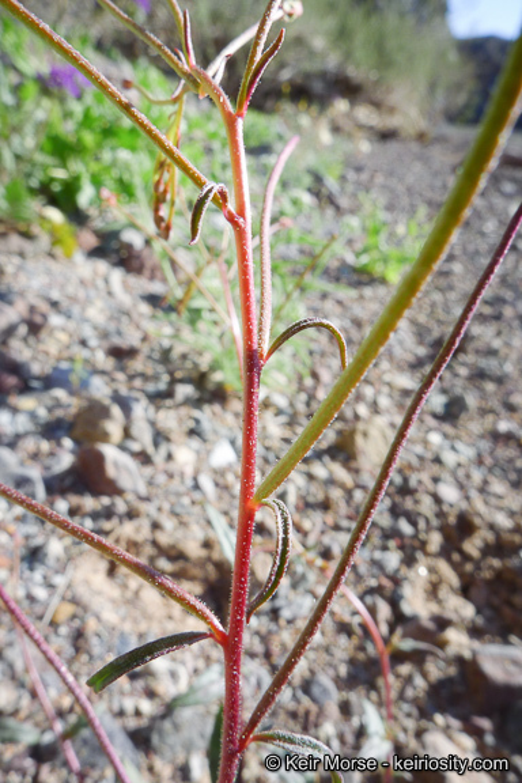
Query: In this picture, how far from the camera is the purple wildflower @ (65, 79)? Report lengths in millimetres.
Result: The depth is 461 millimetres.
Query: In this picture, how far from the camera is the red plant stem @ (246, 462)? Report lengths in millimetres.
Result: The depth is 110 millimetres.
Query: In this picture, how far from the camera is point (118, 585)? Report lengths in millimetres.
Result: The depth is 236 millimetres.
Query: In this picture, how far from the camera is point (309, 586)? Report lengths in millimetres.
Result: The depth is 257 millimetres.
